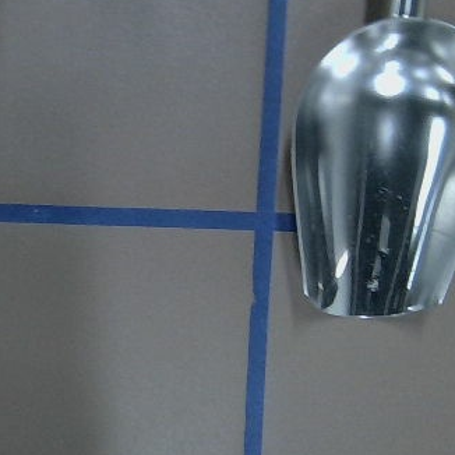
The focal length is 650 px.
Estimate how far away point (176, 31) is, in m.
0.348
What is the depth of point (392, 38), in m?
0.319
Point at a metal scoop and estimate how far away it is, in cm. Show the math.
Position in the image: (394, 173)
Edges: (333, 315), (436, 20)
Apparent size = sqrt((436 - 333)^2 + (315 - 20)^2) = 312 px
Real size ≈ 15.6 cm
Distance from the camera = focal length * real size / apparent size = 650 * 15.6 / 312 = 32.5 cm
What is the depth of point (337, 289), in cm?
33.6
